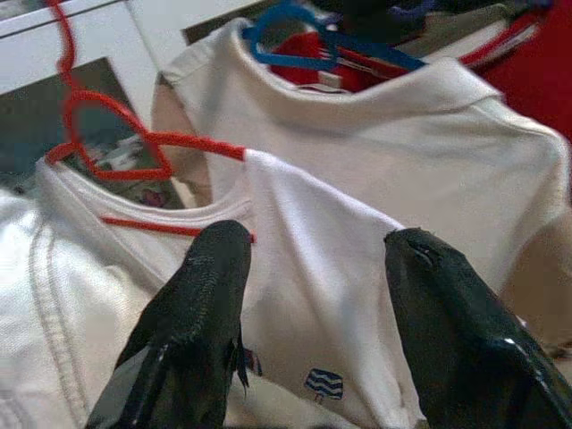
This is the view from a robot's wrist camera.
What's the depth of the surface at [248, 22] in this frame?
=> 10.9 inches from the camera.
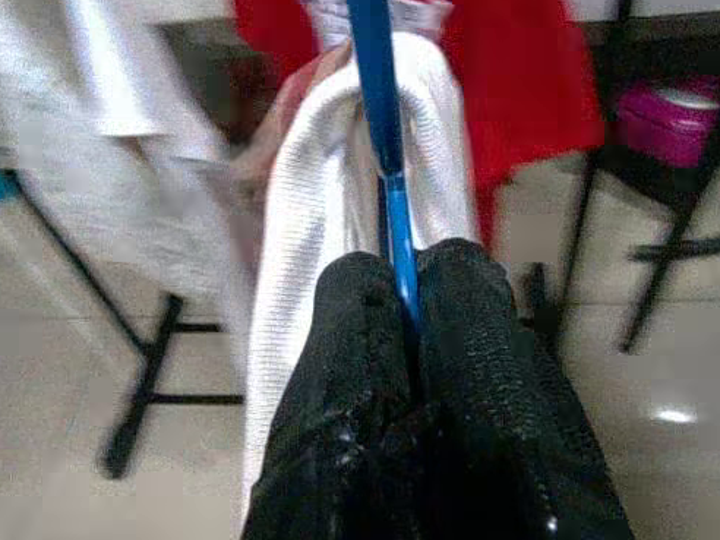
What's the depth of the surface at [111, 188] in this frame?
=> 19.2 inches from the camera.
